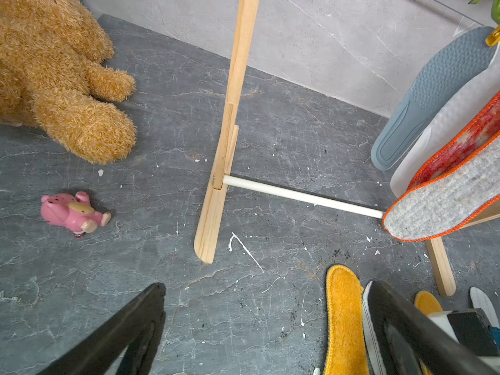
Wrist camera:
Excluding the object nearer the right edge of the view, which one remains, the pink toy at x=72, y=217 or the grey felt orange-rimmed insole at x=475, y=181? the pink toy
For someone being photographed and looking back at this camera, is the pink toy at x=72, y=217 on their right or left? right
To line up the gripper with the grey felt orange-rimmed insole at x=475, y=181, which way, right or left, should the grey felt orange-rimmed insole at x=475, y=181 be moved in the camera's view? left
